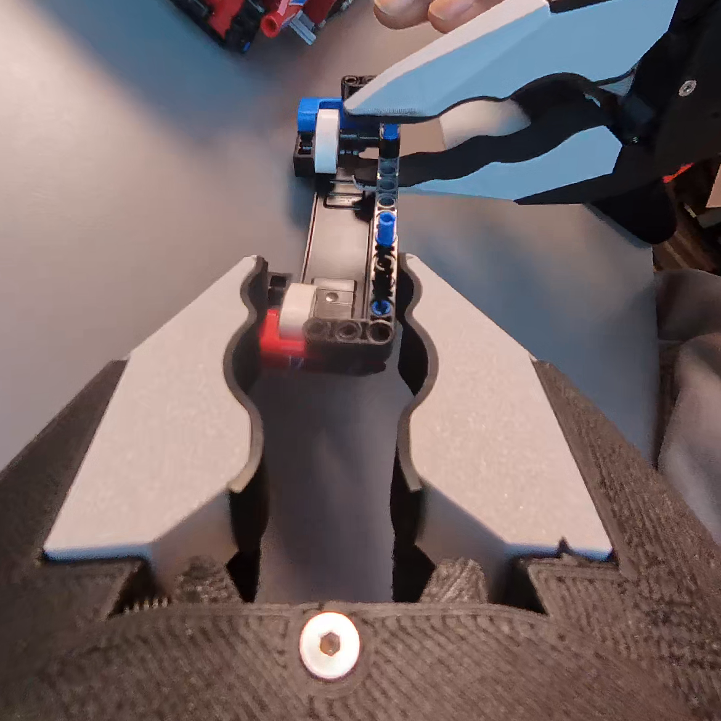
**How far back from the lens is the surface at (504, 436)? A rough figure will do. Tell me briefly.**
Measured from the camera, the surface at (504, 436) is 8 cm away.

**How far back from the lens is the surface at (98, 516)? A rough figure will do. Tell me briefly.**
Measured from the camera, the surface at (98, 516) is 7 cm away.

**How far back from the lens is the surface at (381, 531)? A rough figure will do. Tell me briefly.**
Measured from the camera, the surface at (381, 531) is 17 cm away.

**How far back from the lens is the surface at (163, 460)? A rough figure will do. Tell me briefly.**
Measured from the camera, the surface at (163, 460) is 7 cm away.

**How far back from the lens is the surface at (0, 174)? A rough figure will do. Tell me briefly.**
Measured from the camera, the surface at (0, 174) is 13 cm away.

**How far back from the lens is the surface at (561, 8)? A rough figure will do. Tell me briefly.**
Measured from the camera, the surface at (561, 8) is 13 cm away.

